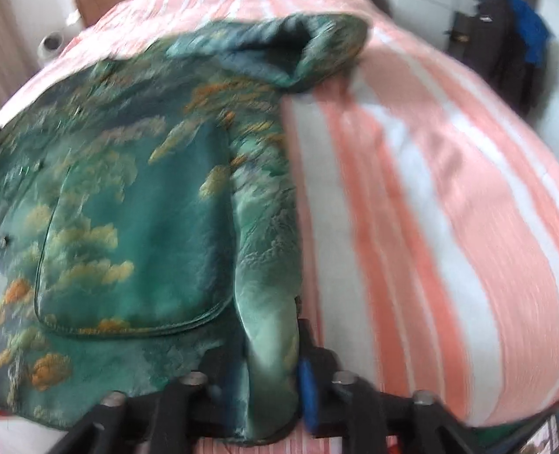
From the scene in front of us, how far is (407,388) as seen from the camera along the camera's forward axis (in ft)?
0.384

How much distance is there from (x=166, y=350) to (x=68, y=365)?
2.46 inches

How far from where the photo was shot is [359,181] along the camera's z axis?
209 mm

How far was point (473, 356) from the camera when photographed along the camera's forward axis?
0.398ft

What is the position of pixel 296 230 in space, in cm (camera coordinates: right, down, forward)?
(0.8, 0.2, 13.1)

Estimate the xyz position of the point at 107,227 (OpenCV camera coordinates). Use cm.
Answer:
(-10.0, -0.2, 13.7)

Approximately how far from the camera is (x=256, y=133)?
0.587 ft

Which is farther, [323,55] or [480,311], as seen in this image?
[323,55]

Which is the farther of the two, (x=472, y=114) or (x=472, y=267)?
(x=472, y=114)

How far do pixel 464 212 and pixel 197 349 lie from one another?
0.718 feet

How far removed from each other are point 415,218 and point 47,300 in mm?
257

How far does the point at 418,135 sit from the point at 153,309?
27.5cm

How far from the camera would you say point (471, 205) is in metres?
0.193

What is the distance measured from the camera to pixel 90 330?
0.346ft

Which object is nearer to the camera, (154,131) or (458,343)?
(458,343)

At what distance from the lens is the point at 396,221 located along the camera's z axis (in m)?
0.187

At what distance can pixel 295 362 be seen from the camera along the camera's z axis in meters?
0.091

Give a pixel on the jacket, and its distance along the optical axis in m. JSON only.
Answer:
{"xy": [121, 227], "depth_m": 0.137}
